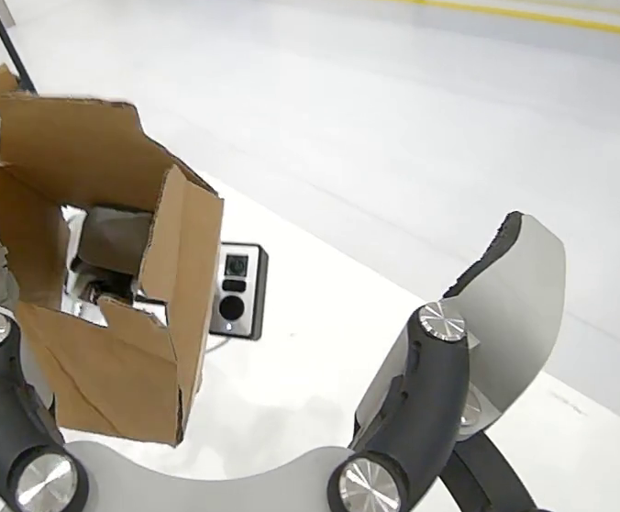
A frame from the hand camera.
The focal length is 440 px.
What's the distance from my viewpoint to the table located at (324, 340)? No need to be exact.
=> 0.5 meters
Estimate the camera's range to the spot at pixel (23, 22). No need to be exact.
=> 3.5 meters
Nearer to camera: the spot at pixel (584, 121), or the spot at pixel (460, 14)?
=> The spot at pixel (584, 121)
Identify whichever of the spot at pixel (233, 0) and the spot at pixel (558, 176) lies farther from the camera.
=> The spot at pixel (233, 0)
